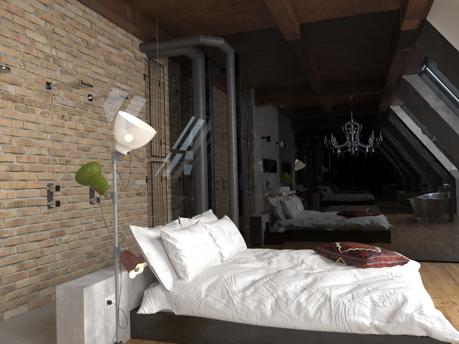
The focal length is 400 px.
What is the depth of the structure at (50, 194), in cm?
387.6
